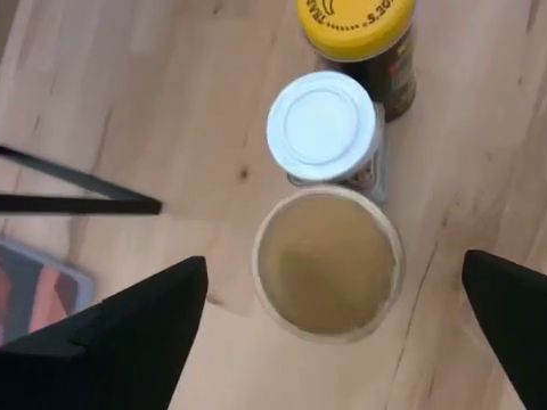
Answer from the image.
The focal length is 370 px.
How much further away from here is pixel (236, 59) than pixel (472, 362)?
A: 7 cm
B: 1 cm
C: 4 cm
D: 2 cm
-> A
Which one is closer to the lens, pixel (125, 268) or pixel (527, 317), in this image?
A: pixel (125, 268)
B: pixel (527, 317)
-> B
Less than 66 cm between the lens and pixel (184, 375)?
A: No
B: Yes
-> B
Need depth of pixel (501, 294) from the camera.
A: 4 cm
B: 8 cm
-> B
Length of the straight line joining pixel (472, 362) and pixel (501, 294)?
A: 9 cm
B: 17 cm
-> B
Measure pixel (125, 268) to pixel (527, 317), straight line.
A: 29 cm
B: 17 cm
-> A
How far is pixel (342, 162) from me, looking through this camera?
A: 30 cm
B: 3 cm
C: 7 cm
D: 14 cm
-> D
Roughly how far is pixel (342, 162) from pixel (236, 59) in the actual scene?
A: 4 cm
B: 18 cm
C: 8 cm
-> B
